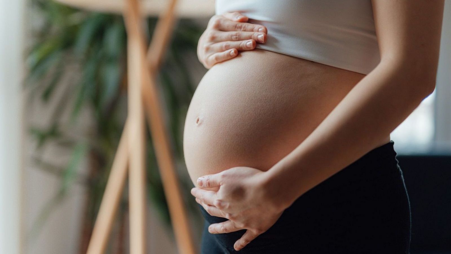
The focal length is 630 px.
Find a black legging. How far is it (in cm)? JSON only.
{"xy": [336, 214], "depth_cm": 79.4}
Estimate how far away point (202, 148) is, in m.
0.88
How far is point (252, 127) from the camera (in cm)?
82.4
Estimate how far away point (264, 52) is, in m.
0.86
